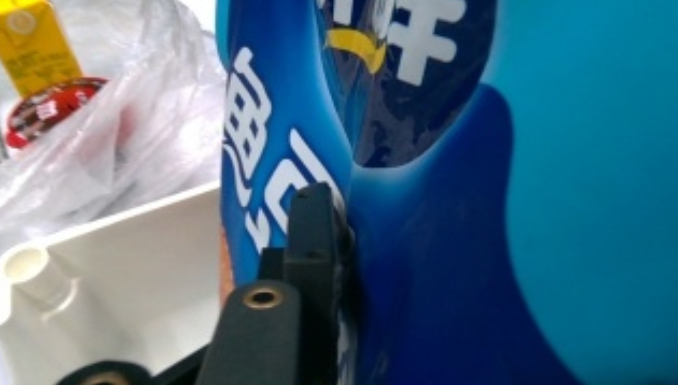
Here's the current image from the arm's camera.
Q: Distance from camera: which is greater, pixel <54, 188> or pixel <203, 291>? Tell me briefly.
A: Pixel <203, 291> is deeper.
Q: In this picture, how far from the camera is pixel <248, 211>, in cm? Tell me briefly.
A: 15.4 cm.
Q: i need the depth for pixel <13, 334>
I need it in cm. Tell me briefly.
A: Roughly 16.9 cm.
Q: Does the gap between the lens and pixel <481, 80> exceed 10 cm? Return a boolean.
A: False
Q: From where the camera is, is pixel <63, 93> the more distant one compared to pixel <323, 259>? Return a boolean.
A: True
Q: Work out how far pixel <248, 211> is from pixel <13, 334>. I need it in cm. Tell me briefly.
A: 10.4 cm
